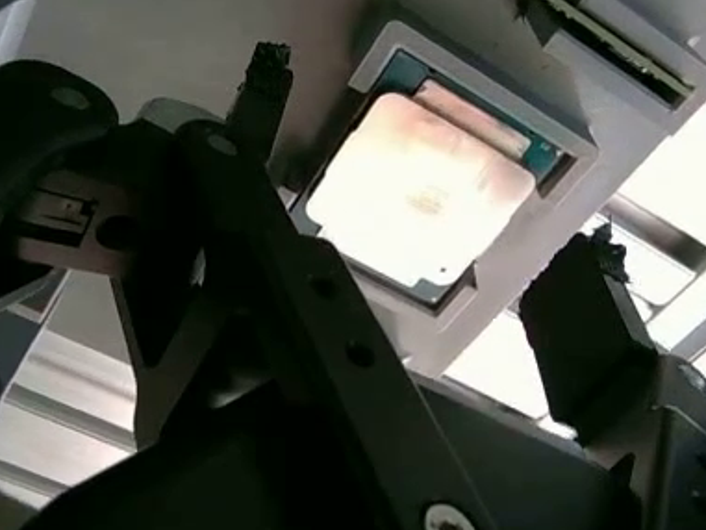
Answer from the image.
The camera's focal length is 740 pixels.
Which object has the greater depth, the point at column 275, row 271 or the point at column 651, row 113?
(A) the point at column 651, row 113 (B) the point at column 275, row 271
Answer:
(A)
Which object has the greater depth, the point at column 340, row 299 or the point at column 460, row 527?
(A) the point at column 460, row 527 (B) the point at column 340, row 299
Answer:
(B)
Which object has the greater depth, the point at column 58, row 164 or the point at column 388, row 523?
(A) the point at column 388, row 523 (B) the point at column 58, row 164
Answer:
(B)
Quick check: how far is the point at column 275, row 271 from the point at column 582, row 510?
(A) 1.7 inches (B) 1.0 inches
Answer:
(A)
